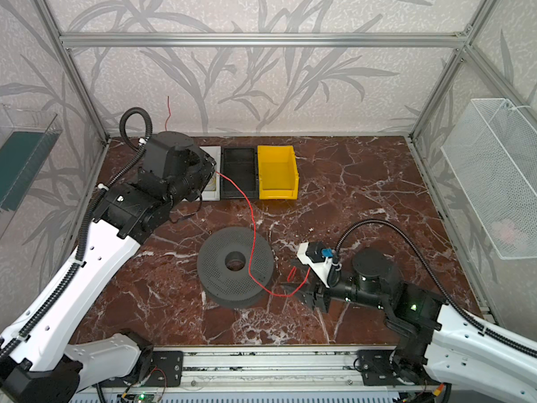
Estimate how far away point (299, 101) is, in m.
1.175
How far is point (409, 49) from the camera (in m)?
1.023
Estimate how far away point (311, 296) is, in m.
0.627
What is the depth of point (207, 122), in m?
1.240
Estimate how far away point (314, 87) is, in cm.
112.9
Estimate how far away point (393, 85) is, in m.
1.128
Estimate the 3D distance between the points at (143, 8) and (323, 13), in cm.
50.8
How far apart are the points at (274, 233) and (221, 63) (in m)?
0.557
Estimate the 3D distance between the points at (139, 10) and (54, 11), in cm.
23.4
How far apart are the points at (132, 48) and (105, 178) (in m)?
0.438
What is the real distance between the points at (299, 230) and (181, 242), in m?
0.350
